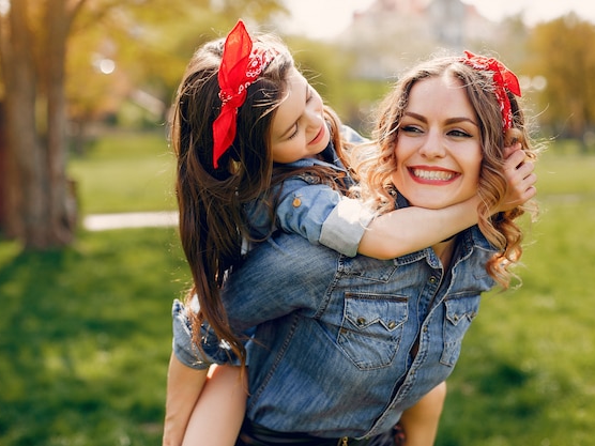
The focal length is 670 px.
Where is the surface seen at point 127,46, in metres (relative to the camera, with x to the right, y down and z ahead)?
(-2.73, -2.85, 10.89)

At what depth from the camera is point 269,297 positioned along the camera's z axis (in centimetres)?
192

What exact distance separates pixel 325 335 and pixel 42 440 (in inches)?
110

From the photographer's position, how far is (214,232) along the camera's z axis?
198 centimetres

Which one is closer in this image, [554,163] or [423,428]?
[423,428]

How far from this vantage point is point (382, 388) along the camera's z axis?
6.45 feet

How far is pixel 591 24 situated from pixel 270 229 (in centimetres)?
3858

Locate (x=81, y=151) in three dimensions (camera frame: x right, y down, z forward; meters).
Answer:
(-12.58, -4.18, 39.46)

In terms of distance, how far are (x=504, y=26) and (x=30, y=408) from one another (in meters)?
47.0

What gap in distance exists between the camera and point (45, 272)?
26.2 feet

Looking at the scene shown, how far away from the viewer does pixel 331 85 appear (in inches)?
1790

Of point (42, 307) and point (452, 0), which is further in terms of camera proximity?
point (452, 0)

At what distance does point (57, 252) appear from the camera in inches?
355

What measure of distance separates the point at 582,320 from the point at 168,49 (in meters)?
8.87

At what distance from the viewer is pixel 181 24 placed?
37.8ft

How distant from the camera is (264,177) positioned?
2.01m

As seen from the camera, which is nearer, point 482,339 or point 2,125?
point 482,339

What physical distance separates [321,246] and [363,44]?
53592 mm

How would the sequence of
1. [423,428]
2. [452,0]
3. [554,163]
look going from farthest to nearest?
[452,0] > [554,163] > [423,428]

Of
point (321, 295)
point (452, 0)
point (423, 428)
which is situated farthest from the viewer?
point (452, 0)

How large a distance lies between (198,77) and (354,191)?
60cm

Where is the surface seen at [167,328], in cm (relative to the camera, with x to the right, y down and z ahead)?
(-113, 92, 589)

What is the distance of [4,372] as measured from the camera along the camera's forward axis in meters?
4.97
